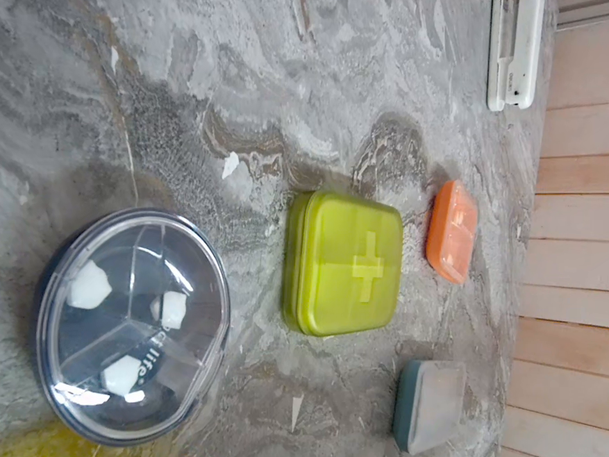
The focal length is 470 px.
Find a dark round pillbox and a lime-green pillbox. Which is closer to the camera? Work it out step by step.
Dark round pillbox: at (132, 326), depth ≈ 16.1 cm
Lime-green pillbox: at (342, 262), depth ≈ 23.9 cm
Depths: 16.1 < 23.9
Closer to the camera: dark round pillbox
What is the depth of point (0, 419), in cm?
14.0
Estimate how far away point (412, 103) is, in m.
0.335
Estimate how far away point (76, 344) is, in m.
0.142
